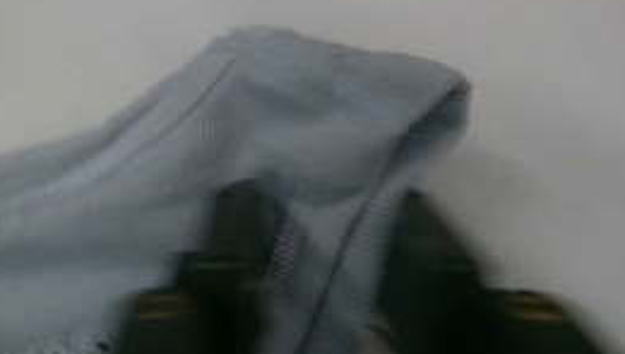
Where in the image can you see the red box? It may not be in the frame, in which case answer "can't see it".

can't see it

